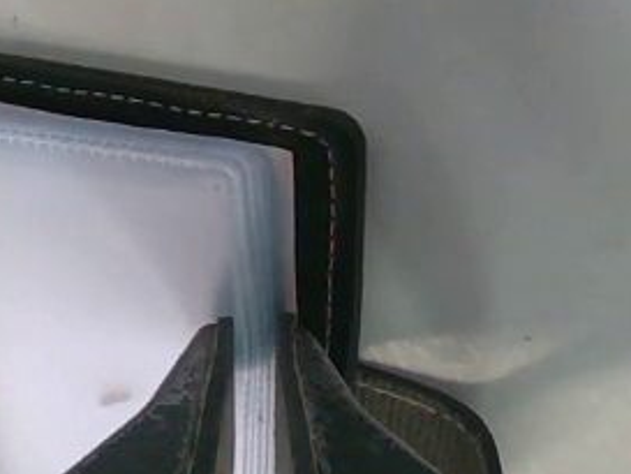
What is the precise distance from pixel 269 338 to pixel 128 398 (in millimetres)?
34

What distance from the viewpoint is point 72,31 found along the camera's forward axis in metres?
0.141

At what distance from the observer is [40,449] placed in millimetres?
185

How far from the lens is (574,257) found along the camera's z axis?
0.427 ft

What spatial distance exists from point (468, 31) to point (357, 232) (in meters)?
0.032

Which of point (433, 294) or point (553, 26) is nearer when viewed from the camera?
point (553, 26)

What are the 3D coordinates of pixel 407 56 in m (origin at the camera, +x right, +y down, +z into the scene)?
(0.011, -0.022, 0.124)

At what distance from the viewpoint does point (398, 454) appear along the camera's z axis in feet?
0.313

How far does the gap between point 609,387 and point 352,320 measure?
37 mm

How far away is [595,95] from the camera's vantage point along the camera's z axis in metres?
0.118

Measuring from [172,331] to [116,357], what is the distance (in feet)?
0.045

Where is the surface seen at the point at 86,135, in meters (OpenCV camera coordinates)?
(-0.033, -0.014, 0.141)

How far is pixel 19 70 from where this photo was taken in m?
0.145

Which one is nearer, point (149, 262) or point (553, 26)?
point (553, 26)

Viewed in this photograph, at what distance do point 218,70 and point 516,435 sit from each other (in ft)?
0.226

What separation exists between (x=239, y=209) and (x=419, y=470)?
0.181 ft

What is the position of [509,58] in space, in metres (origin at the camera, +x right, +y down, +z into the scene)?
(0.023, -0.021, 0.119)

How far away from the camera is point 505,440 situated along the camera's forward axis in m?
0.151

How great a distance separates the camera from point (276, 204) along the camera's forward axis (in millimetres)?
137

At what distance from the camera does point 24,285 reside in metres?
0.161

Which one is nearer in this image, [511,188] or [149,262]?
[511,188]
